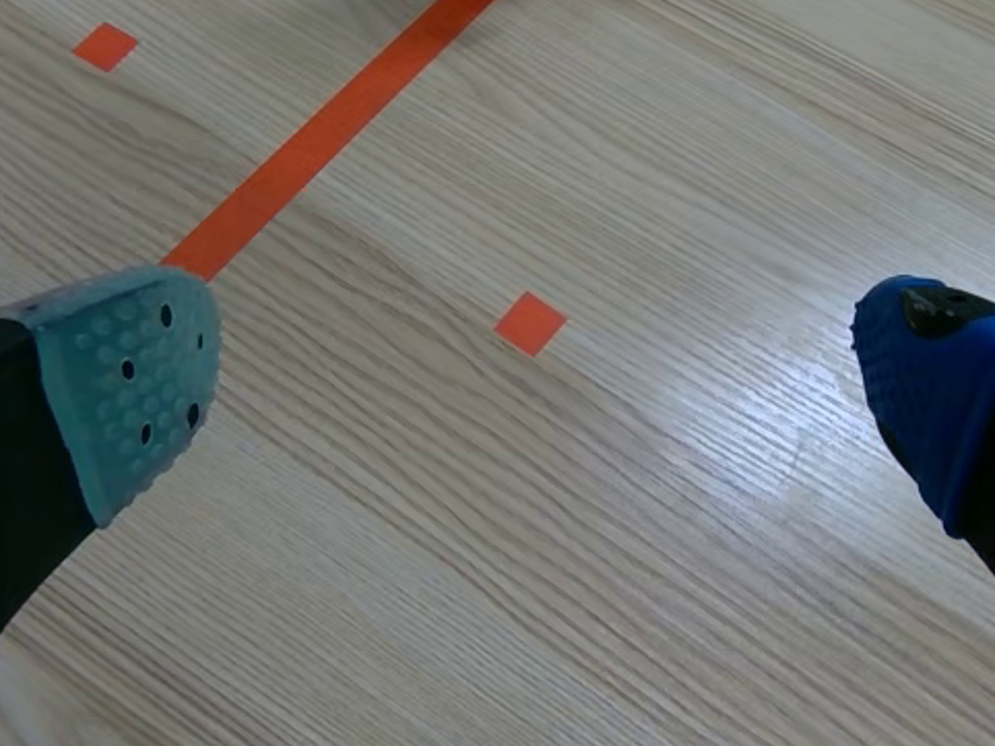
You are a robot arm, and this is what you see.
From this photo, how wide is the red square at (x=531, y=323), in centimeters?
2 cm
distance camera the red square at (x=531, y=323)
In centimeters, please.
30 cm
